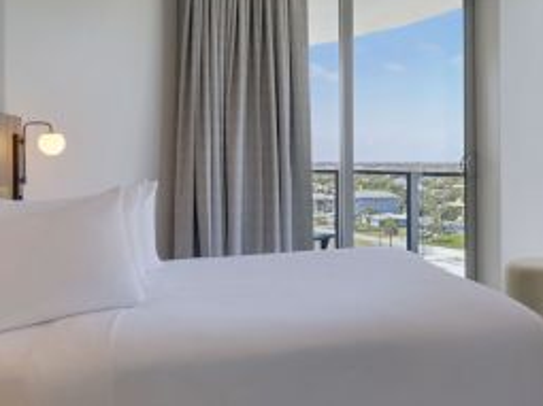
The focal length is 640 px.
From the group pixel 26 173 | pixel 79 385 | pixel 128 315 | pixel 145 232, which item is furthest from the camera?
pixel 26 173

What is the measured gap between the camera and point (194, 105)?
13.6 feet

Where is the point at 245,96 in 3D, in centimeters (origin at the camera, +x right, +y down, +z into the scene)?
(-15, -70, 422)

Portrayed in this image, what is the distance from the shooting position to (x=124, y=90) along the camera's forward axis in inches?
162

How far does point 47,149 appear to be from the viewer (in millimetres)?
3294

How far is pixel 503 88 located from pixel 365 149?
1.06m

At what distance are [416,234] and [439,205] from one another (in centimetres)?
29

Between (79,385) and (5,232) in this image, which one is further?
(5,232)

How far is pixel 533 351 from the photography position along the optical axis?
5.69 ft

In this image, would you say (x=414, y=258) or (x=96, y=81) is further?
(x=96, y=81)

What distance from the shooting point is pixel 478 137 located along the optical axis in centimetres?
444

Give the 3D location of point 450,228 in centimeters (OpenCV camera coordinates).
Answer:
(135, 19, 464)

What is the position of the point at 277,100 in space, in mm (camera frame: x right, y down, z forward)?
(58, -676, 4245)

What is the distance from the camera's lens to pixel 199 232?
13.7ft

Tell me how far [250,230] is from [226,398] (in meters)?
2.60

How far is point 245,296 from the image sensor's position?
7.23 feet

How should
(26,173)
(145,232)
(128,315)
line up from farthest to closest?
(26,173), (145,232), (128,315)

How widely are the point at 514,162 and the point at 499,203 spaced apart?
0.29 m

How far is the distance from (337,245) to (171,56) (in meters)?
1.69

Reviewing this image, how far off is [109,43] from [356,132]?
1.72m

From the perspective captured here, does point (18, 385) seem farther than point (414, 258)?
No

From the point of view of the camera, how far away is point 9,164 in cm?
329

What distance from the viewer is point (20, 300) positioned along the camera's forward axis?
6.23ft
